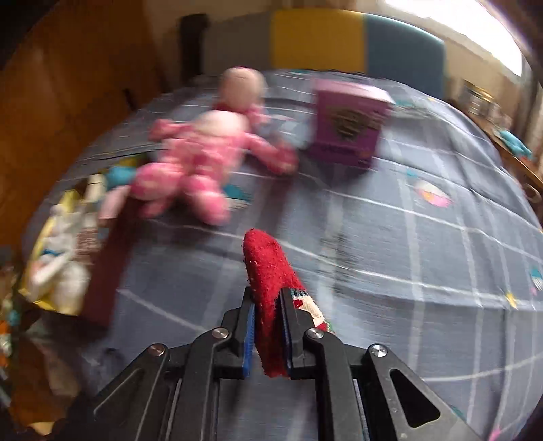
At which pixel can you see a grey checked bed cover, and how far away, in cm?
(424,254), 19.3 cm

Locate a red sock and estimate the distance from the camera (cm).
(271,288), 11.0 cm

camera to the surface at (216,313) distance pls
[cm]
Roughly 17.9 cm.

